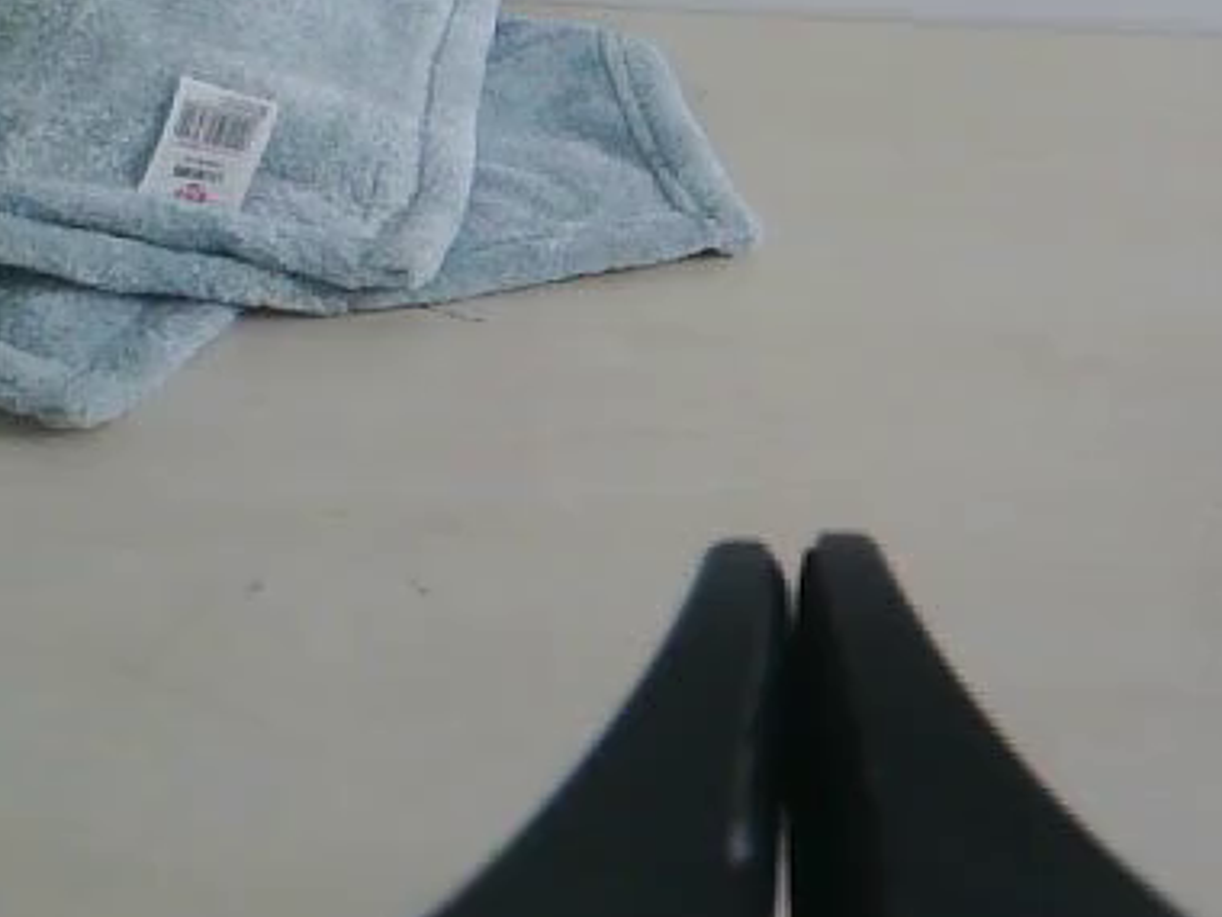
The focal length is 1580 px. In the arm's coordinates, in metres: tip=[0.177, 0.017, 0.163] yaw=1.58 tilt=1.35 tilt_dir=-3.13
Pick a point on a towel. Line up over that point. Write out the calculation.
Towel: at (136, 37)
Going straight down, the gripper lands: below the picture
Error right in the picture ≈ -0.201 m
Error up in the picture ≈ 0.363 m
Picture right, in the arm's axes = (cos(yaw), sin(yaw)) = (cos(1.58), sin(1.58)) = (-0.009, 1.000)
Picture up, in the arm's axes = (-sin(yaw), cos(yaw)) = (-1.000, -0.009)
Move = error right * picture right + error up * picture up = -0.201 * (-0.009, 1.000) + 0.363 * (-1.000, -0.009) = (-0.361, -0.204) m
New position = tip + move = (0.177, 0.017) + (-0.361, -0.204) = (-0.184, -0.187) m
Length of the move = sqrt((-0.361)^2 + (-0.204)^2) = 0.415 m
Lined up to begin with (within 0.02 m)? 0.415 >= 0.02, so no
